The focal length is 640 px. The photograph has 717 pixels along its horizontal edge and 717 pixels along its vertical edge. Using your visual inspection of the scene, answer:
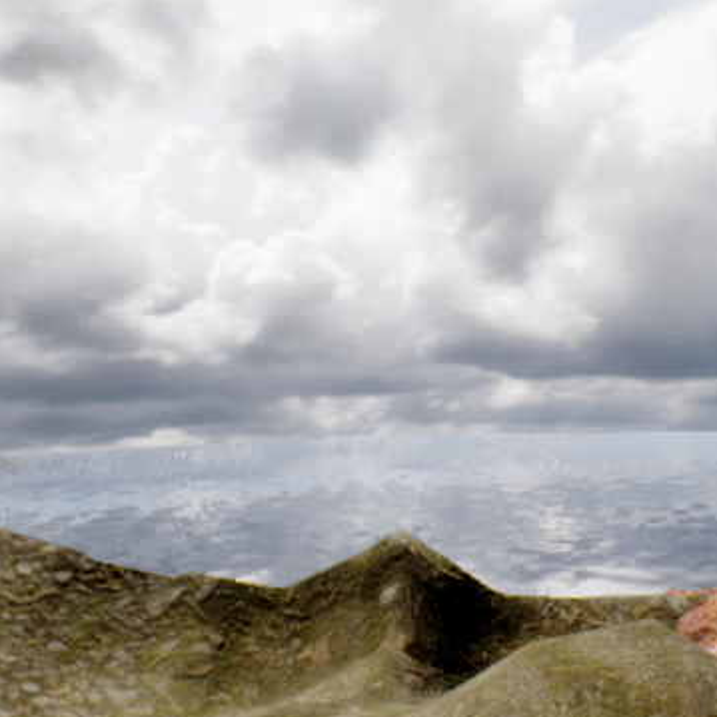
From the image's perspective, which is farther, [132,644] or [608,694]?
[132,644]

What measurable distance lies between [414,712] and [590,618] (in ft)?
59.7

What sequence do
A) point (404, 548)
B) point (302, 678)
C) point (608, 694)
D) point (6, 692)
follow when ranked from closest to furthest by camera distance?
point (608, 694) < point (6, 692) < point (302, 678) < point (404, 548)

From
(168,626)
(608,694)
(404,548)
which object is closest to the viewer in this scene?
(608,694)

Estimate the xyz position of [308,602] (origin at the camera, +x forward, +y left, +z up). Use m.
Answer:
(30.03, 2.36, -11.15)

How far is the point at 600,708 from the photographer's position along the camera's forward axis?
9.46 metres

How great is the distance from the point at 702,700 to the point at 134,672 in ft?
76.1

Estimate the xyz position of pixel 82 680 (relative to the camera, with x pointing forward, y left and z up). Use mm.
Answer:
(24629, 10393, -12052)

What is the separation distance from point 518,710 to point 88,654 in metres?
22.1

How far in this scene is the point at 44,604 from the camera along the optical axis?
27929 mm

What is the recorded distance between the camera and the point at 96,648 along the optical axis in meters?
26.8

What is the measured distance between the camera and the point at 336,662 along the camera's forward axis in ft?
86.6

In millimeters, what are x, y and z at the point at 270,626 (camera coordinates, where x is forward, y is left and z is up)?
(29254, 3982, -11913)

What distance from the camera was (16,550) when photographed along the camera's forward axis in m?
30.2

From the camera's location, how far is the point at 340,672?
82.6 feet

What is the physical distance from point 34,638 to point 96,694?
418cm

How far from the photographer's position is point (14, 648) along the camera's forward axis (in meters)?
25.1

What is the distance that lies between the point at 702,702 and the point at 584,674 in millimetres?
1633

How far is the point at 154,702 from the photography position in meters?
23.9

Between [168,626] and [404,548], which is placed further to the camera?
[404,548]

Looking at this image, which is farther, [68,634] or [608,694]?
[68,634]

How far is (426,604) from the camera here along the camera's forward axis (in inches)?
1111

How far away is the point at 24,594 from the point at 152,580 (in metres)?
5.50
